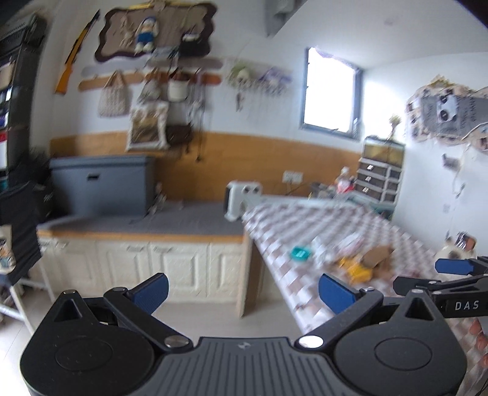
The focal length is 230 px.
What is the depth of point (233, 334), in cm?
116.0
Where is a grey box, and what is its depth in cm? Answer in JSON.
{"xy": [101, 185], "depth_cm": 118.7}
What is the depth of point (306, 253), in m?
0.575
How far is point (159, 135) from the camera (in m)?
1.395
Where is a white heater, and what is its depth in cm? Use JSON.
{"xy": [242, 198], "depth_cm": 136.8}
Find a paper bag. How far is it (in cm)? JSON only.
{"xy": [376, 254], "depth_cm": 52.4}
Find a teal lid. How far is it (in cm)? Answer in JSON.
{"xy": [300, 253], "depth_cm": 57.7}
